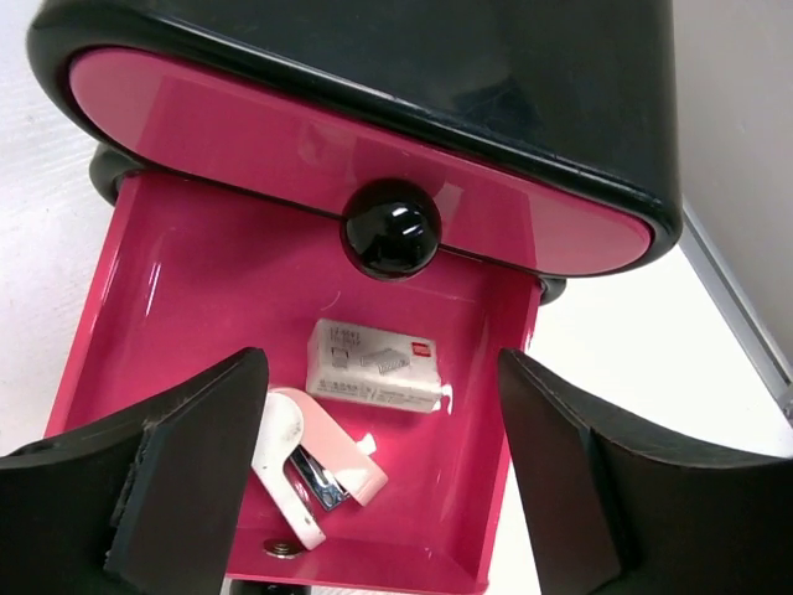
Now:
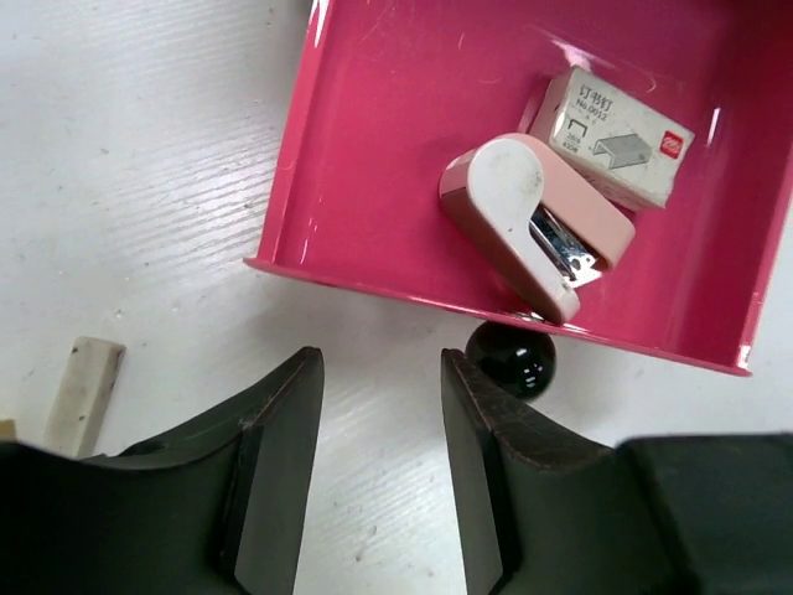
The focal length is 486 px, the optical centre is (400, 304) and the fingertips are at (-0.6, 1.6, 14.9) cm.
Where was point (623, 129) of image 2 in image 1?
[378, 347]
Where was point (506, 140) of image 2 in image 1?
[274, 394]
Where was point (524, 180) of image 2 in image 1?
[285, 429]
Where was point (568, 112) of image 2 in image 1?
[327, 345]
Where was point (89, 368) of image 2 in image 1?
out of view
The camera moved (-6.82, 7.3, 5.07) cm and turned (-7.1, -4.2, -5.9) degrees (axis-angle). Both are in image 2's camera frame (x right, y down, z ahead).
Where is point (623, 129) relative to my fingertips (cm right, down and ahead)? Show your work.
In image 1: (378, 347)
Lens distortion: small
With the camera's turn undone = (378, 347) rotated by (7.1, 4.2, 5.9) degrees = (412, 286)
Disparity in x = 412 - 623 = -211 px
Pixels from centre = 412 - 400 = 12 px
Depth = (focal length * move right - pixels from centre * move ahead) / disparity = (486 * (-6.82) - 12 * 5.07) / (-211) = (-3314.52 - 60.84) / (-211) = -3375.36 / (-211) = 16.0 cm
Right of the camera = (x - centre x) * depth / focal length = (623 - 400) * 16.0 / 486 = 7.3 cm
Down from the camera = (y - centre y) * depth / focal length = (129 - 304) * 16.0 / 486 = -5.8 cm
From the fingertips = (right, down, depth) - fingertips = (7.3, -5.8, 16.0) - (-0.6, 1.6, 14.9) = (7.9, -7.4, 1.1) cm
Would the fingertips close on that exact spot? no
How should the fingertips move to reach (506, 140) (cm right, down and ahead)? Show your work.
In image 1: (274, 394)
Lens distortion: small
With the camera's turn undone = (274, 394) rotated by (7.1, 4.2, 5.9) degrees = (308, 321)
Disparity in x = 308 - 506 = -198 px
Pixels from centre = 308 - 400 = -92 px
Depth = (focal length * move right - pixels from centre * move ahead) / disparity = (486 * (-6.82) - (-92) * 5.07) / (-198) = (-3314.52 - (-466.44)) / (-198) = -2848.08 / (-198) = 14.4 cm
Right of the camera = (x - centre x) * depth / focal length = (506 - 400) * 14.4 / 486 = 3.1 cm
Down from the camera = (y - centre y) * depth / focal length = (140 - 304) * 14.4 / 486 = -4.9 cm
From the fingertips = (right, down, depth) - fingertips = (3.1, -4.9, 14.4) - (-0.6, 1.6, 14.9) = (3.7, -6.5, -0.5) cm
Would the fingertips close on that exact spot? no
